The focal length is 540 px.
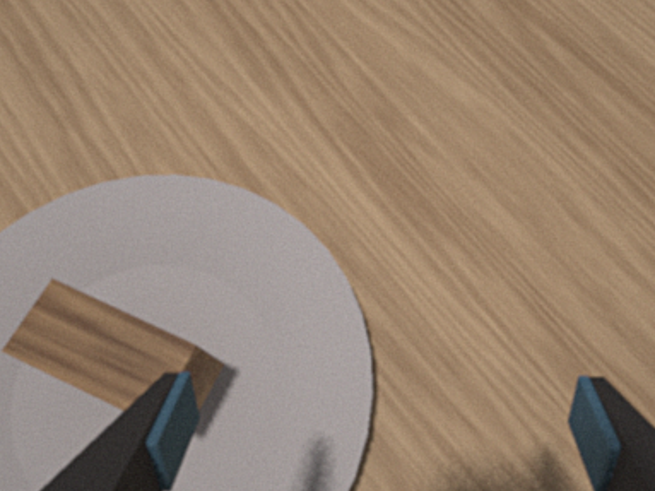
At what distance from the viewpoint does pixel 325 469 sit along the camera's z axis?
0.220 m

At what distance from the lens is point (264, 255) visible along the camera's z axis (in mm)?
258

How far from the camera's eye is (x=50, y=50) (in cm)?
32.1

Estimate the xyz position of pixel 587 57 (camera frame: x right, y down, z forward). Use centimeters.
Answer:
(15.2, -11.0, 30.2)

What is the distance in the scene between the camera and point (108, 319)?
212 mm

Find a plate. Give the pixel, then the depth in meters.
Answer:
(177, 279), 0.263 meters

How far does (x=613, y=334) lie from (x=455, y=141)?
0.126 m

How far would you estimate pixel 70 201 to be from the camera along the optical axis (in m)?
0.270

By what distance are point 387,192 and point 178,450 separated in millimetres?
190

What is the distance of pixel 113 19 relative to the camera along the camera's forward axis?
0.327m

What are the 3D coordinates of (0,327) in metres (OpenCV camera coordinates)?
(-0.142, 0.036, 0.255)

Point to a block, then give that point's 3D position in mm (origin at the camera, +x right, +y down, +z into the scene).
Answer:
(105, 348), at (-80, 38, 208)

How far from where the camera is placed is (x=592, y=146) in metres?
0.281

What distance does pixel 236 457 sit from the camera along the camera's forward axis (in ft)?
0.764
